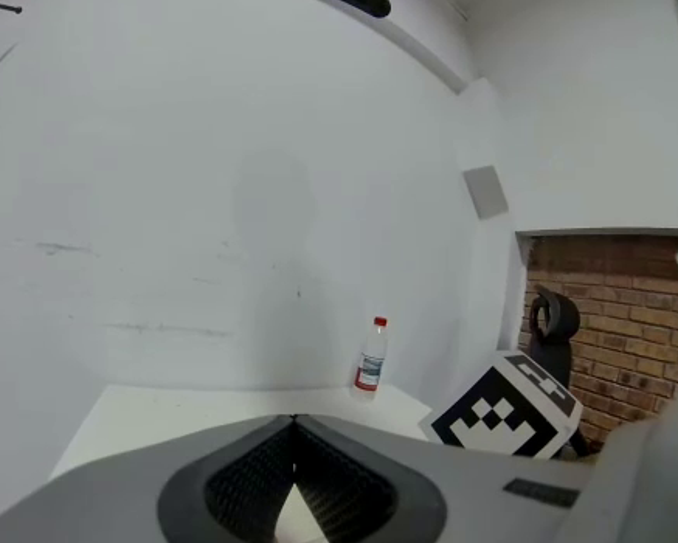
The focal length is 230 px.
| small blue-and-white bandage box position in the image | No small blue-and-white bandage box in view. |
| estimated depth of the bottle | 60.2 centimeters. |
